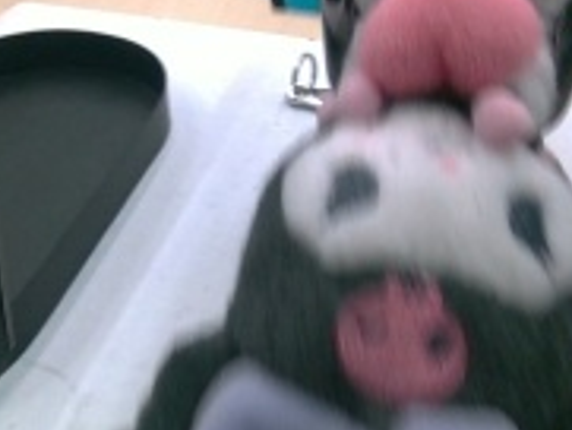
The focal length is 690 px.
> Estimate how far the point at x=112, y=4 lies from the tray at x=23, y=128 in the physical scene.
~0.199 meters
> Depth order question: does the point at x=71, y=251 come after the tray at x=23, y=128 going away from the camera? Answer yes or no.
no
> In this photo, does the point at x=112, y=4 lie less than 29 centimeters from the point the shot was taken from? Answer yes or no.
no
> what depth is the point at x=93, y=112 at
Its depth is about 0.438 meters.
